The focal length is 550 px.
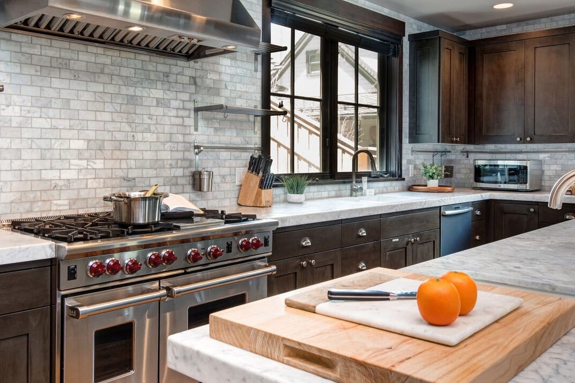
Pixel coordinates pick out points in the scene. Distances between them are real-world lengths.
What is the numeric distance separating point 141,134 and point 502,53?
407cm

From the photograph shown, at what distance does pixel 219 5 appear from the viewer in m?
2.93

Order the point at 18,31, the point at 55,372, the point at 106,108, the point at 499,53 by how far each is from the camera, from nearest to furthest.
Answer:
the point at 55,372 < the point at 18,31 < the point at 106,108 < the point at 499,53

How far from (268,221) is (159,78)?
112 cm

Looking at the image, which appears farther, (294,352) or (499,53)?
(499,53)

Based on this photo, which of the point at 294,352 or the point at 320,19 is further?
the point at 320,19

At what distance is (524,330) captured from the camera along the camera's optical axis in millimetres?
990

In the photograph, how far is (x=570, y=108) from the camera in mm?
5261

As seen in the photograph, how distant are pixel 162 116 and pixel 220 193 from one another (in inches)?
27.0

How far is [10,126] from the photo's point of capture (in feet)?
8.34

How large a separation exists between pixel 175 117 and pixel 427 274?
7.12 feet

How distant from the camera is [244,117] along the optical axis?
380 cm

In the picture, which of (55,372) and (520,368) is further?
(55,372)

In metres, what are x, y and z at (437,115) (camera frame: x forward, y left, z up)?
(5.40, -1.45, 0.74)

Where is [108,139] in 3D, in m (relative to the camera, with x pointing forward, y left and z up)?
(2.97, 1.00, 0.29)

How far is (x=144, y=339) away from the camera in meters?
2.39

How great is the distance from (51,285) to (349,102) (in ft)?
11.2

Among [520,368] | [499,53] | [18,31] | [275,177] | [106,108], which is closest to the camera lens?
[520,368]

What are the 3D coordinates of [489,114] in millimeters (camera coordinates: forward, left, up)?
(5774, -2071, 799)

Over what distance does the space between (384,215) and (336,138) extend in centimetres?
100

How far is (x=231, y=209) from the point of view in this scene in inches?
135

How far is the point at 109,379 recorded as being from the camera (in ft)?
7.44

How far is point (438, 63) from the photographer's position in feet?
17.6
